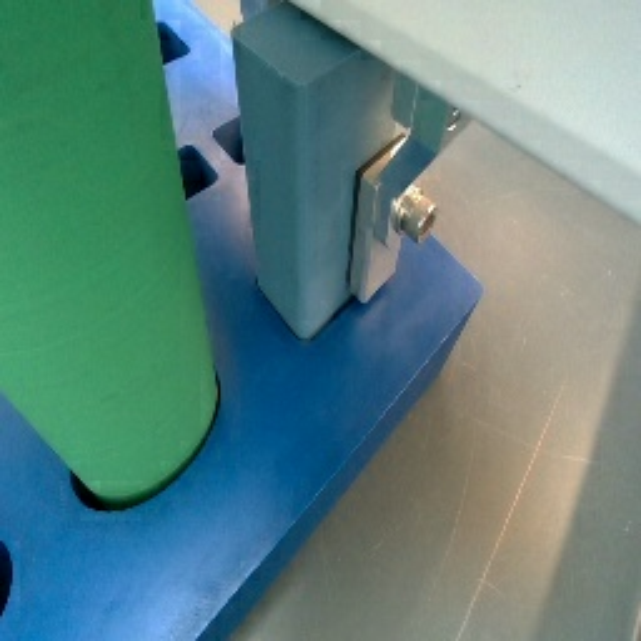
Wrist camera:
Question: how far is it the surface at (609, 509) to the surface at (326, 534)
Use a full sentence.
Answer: The surface at (609, 509) and the surface at (326, 534) are 13.0 cm apart.

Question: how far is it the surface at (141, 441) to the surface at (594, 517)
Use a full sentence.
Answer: The surface at (141, 441) and the surface at (594, 517) are 19.0 cm apart.

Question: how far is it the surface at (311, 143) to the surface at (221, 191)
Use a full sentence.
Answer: The surface at (311, 143) and the surface at (221, 191) are 8.7 cm apart.

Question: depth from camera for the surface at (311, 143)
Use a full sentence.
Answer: Along the camera's viewing axis, the surface at (311, 143) is 9.6 cm out.

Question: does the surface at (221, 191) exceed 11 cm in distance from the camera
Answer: Yes

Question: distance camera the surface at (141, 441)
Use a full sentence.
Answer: The range from the camera to the surface at (141, 441) is 10.3 cm.

